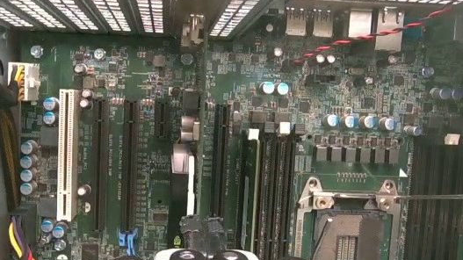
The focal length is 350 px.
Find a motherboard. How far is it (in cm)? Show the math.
Position in the image: (300, 141)
Edge pixels: (21, 148), (412, 155)
Size in the image = sqrt((412 - 21)^2 + (155 - 148)^2) = 391 px
Real size: about 27.3 cm
Distance from the camera = focal length * real size / size in the image = 350 * 27.3 / 391 = 24.4 cm
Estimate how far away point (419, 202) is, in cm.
24.7
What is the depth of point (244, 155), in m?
0.23
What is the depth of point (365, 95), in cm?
24.2
